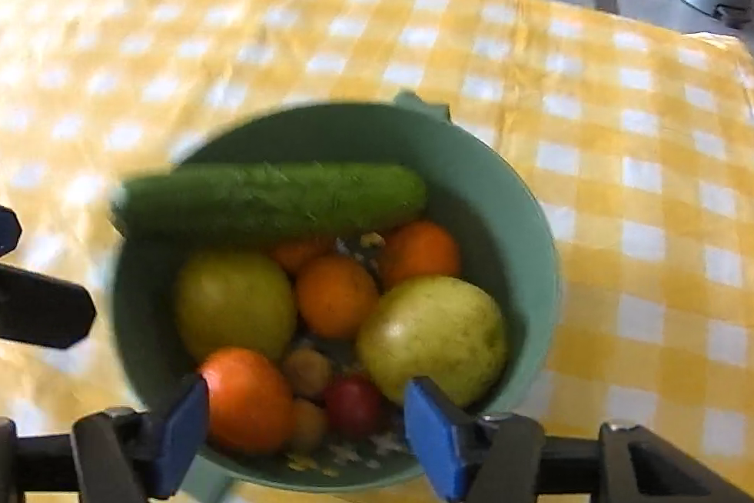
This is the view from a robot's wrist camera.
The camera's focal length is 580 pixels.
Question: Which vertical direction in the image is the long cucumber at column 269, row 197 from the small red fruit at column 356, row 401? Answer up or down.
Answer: Up.

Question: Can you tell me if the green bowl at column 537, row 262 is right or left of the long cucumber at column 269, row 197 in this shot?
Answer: Right.

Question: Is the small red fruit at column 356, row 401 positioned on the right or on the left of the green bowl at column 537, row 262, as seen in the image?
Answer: Left.

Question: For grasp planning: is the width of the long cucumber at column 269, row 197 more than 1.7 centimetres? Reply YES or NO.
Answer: YES.

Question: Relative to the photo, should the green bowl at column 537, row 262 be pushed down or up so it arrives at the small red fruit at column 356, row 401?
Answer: Down.

